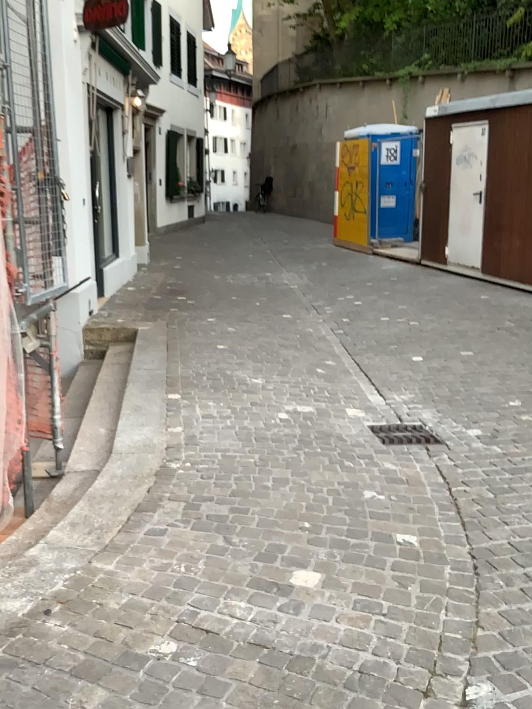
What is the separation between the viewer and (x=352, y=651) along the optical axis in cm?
258

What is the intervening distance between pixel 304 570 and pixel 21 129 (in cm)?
261

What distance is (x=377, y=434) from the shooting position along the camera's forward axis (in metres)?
4.76

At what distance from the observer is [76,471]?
4333 millimetres

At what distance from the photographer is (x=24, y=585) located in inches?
115

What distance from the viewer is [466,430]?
191 inches

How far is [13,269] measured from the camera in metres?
3.91

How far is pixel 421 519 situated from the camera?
363 cm

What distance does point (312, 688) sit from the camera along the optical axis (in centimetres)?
238

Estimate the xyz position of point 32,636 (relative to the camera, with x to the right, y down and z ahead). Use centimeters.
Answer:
(-78, 94, 257)

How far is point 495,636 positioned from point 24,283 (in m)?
2.79

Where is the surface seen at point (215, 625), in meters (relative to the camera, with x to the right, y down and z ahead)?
(-0.17, 0.94, 2.68)

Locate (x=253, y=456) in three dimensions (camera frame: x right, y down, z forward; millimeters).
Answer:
(-72, 562, 4310)

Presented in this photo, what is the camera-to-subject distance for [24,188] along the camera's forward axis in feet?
13.3

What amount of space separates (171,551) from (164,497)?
1.89 ft
